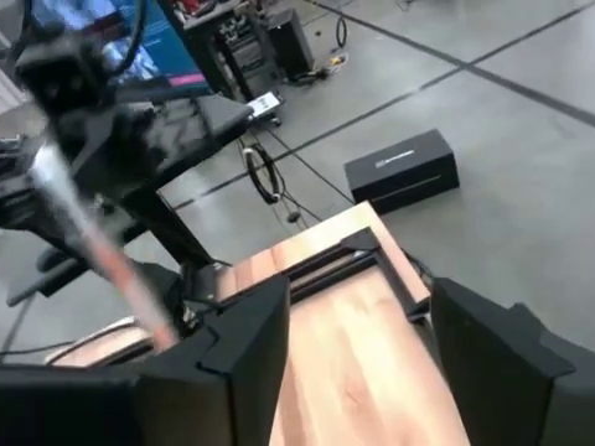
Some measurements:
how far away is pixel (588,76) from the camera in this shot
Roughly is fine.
2.3 m.
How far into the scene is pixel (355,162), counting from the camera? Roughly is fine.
2.2 m.
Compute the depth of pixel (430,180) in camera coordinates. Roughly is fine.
2.0 m.
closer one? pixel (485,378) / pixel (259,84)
Pixel (485,378).
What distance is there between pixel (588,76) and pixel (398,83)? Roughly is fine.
1.3 m.
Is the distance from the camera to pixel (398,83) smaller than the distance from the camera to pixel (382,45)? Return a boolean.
True
